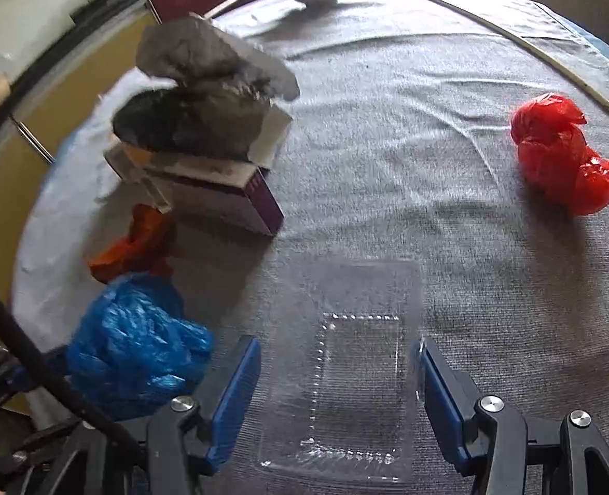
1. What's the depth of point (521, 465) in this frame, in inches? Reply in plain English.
In this image, the depth of point (521, 465) is roughly 1.8 inches.
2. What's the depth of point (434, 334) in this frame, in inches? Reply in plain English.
In this image, the depth of point (434, 334) is roughly 5.3 inches.
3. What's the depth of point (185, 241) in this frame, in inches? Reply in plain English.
In this image, the depth of point (185, 241) is roughly 8.3 inches.
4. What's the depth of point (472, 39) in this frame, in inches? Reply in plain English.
In this image, the depth of point (472, 39) is roughly 10.2 inches.
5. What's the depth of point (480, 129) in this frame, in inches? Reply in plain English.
In this image, the depth of point (480, 129) is roughly 7.4 inches.
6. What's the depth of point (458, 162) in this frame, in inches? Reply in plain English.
In this image, the depth of point (458, 162) is roughly 7.1 inches.
